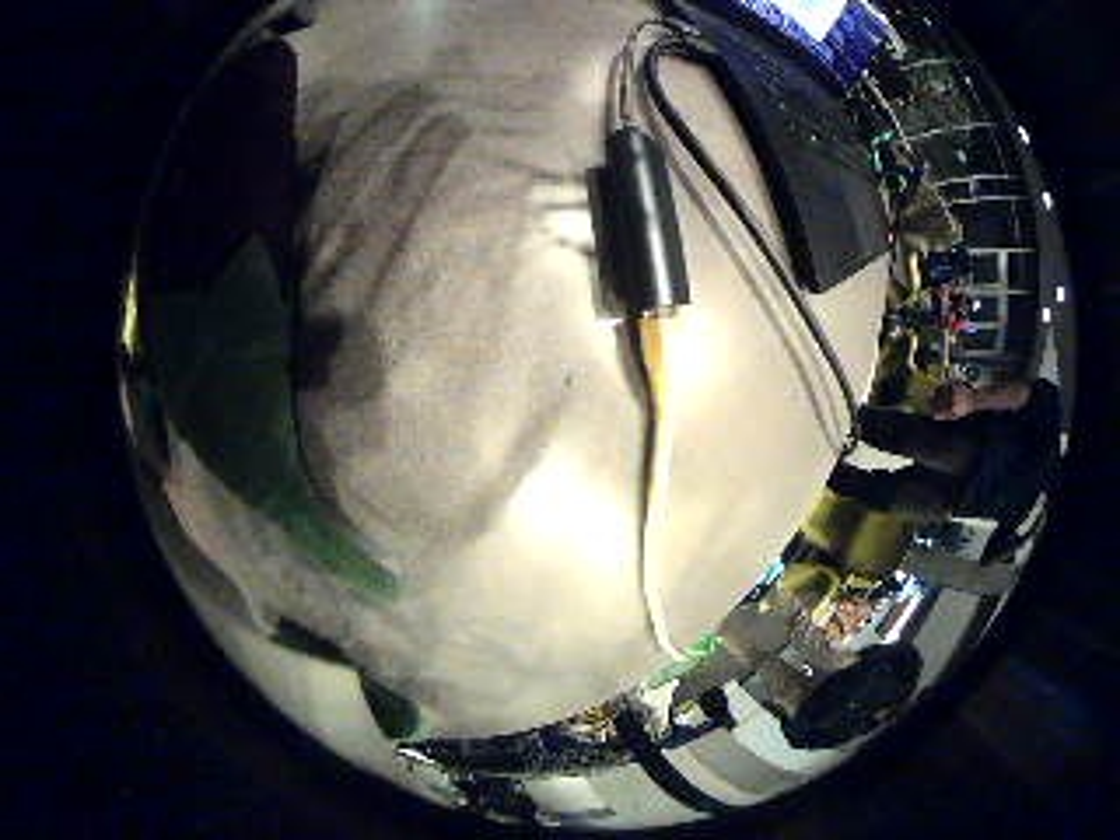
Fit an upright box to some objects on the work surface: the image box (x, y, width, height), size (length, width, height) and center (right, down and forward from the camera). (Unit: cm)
- black cylindrical adapter: [606, 126, 84, 189]; [6.2, 2.0, 2.0]; [2.4, -6.3, 6.6] cm

